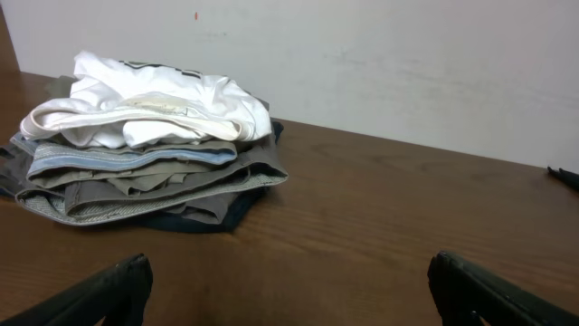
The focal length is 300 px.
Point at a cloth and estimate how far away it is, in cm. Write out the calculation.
Position in the image: (136, 105)
Endpoints: (70, 97), (269, 128)
Apparent size = sqrt((269 - 70)**2 + (128 - 97)**2) = 201 px
True size ~ 21.7 cm
Depth = focal length * true size / apparent size = 300 * 21.7 / 201 = 32.4 cm
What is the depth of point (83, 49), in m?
0.561
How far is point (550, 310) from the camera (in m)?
0.062
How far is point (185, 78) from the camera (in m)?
0.390
